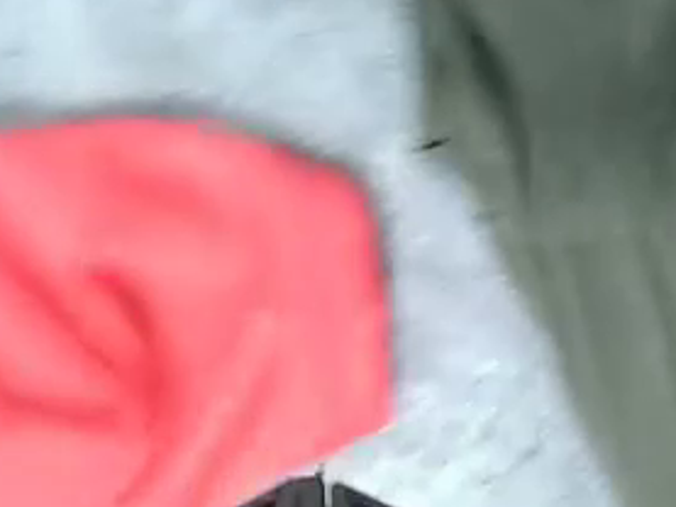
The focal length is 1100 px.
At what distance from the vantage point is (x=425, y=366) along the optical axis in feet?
0.738

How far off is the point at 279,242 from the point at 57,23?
6.1 centimetres

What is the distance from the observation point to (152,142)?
20.9cm

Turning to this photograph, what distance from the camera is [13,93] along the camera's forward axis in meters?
0.224

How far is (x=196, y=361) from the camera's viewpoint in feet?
0.711

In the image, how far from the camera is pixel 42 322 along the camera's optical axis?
0.691 feet

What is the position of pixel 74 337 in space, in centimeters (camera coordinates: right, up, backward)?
(-5.0, -1.6, -21.0)

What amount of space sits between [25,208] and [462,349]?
0.293ft

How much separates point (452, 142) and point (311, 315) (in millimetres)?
43

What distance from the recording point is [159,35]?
0.218 metres

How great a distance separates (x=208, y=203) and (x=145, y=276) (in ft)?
0.062

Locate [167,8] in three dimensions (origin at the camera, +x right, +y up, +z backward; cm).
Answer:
(-3.3, 4.7, -21.7)

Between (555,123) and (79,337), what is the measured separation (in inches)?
3.85

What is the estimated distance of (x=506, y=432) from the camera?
226 millimetres

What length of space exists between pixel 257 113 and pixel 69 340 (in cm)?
5.7

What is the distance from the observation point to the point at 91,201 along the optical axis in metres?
0.210

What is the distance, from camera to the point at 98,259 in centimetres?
21.2

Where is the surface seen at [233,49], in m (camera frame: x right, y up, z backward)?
(-0.020, 0.039, -0.217)
